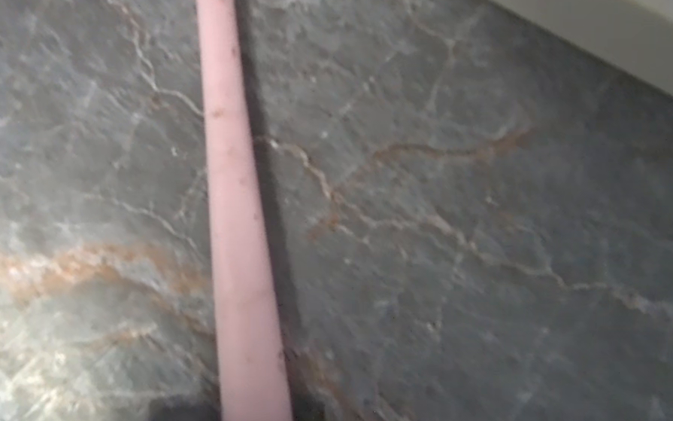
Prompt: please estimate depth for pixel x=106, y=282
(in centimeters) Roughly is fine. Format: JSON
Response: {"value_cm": 9}

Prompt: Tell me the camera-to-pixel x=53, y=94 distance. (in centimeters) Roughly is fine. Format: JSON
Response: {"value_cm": 8}

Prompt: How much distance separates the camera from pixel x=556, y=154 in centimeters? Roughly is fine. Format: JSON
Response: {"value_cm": 10}

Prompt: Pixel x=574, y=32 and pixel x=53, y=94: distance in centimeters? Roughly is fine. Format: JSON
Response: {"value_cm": 9}

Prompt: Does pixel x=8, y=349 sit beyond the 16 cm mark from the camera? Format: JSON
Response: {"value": false}

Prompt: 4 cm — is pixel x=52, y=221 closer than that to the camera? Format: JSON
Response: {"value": false}

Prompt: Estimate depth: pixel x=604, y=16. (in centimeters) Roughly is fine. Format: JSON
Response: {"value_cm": 9}

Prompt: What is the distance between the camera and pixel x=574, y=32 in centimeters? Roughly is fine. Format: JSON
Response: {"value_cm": 10}

